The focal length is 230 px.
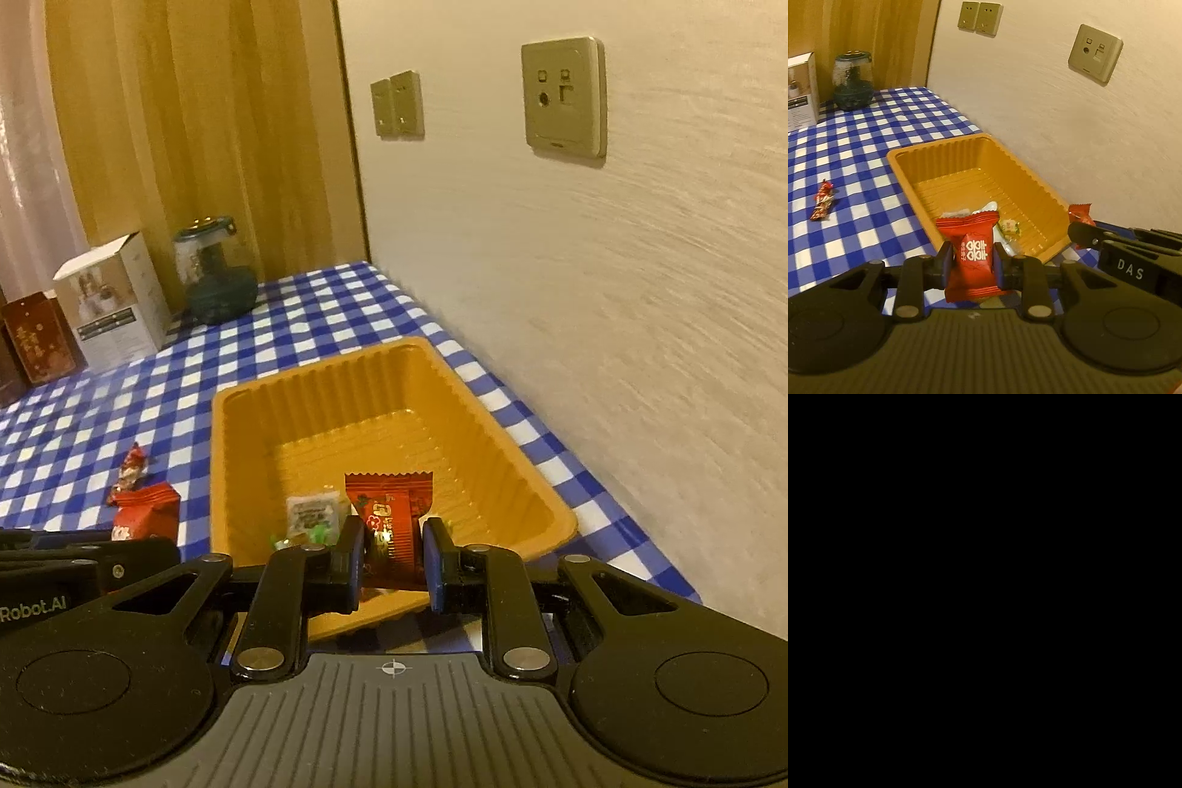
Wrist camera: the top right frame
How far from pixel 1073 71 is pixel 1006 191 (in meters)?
0.264

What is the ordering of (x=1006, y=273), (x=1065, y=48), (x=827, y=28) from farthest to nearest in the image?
(x=827, y=28) → (x=1065, y=48) → (x=1006, y=273)

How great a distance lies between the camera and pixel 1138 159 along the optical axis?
308mm

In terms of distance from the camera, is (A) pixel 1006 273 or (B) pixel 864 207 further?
(B) pixel 864 207

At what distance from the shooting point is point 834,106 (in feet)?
1.776

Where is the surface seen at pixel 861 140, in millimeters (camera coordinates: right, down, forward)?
(-284, -132, 458)

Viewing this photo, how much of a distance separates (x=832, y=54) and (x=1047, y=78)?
1.999 ft

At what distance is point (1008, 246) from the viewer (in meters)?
0.315

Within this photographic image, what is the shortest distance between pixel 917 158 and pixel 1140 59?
41.5 centimetres

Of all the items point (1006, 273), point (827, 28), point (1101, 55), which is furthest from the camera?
point (827, 28)

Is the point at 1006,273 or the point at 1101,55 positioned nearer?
the point at 1006,273

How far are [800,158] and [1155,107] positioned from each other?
68.1 cm

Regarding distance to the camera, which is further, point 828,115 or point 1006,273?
point 828,115

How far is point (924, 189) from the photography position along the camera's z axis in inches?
15.47

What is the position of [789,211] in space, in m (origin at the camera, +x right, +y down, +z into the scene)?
(-0.335, 0.028, 0.282)

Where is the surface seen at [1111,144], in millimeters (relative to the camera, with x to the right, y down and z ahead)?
(220, -88, 341)

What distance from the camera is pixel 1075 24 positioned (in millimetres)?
298

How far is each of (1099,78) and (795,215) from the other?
56.4 centimetres

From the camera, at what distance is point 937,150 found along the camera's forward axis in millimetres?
395

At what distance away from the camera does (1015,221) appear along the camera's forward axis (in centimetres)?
39.2

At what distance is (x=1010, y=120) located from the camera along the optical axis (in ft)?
1.667

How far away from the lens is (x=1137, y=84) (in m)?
0.265

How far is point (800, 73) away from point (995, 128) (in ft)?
1.724
